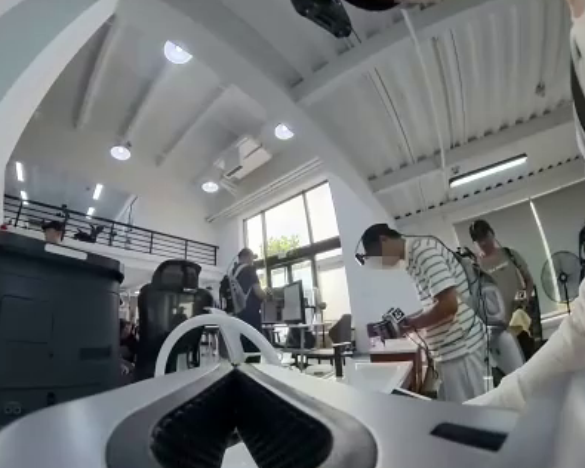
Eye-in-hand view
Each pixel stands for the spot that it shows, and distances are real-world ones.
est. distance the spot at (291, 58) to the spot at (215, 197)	6.95 m
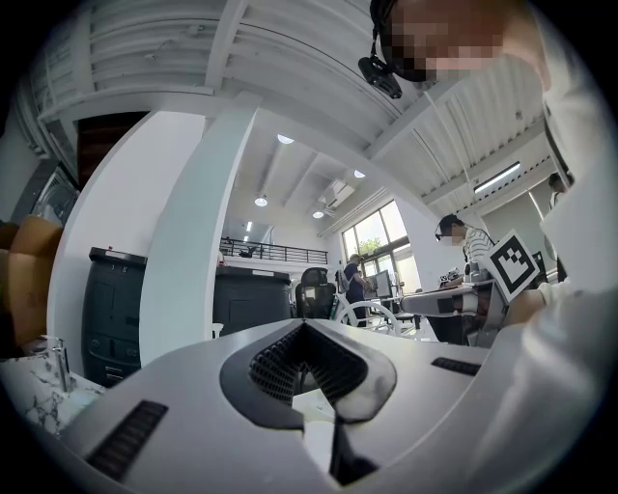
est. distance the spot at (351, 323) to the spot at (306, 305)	0.43 m
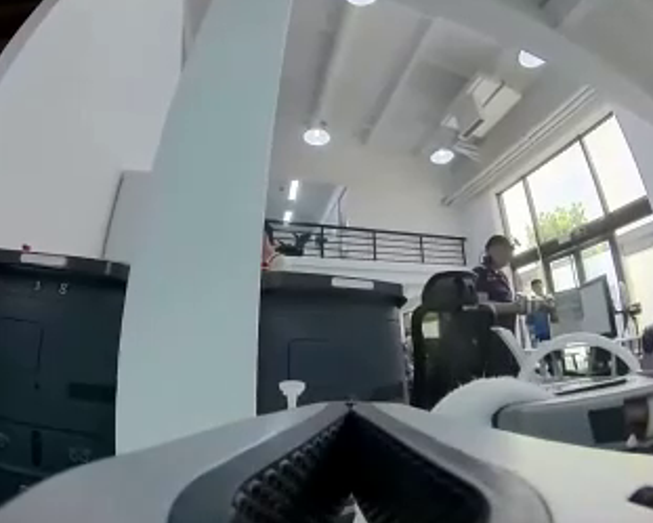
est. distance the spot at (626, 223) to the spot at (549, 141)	2.19 m
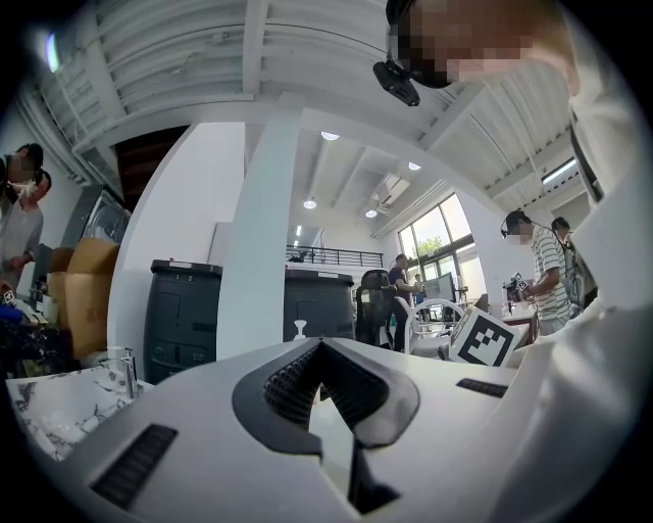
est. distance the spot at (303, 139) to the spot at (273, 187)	5.41 m
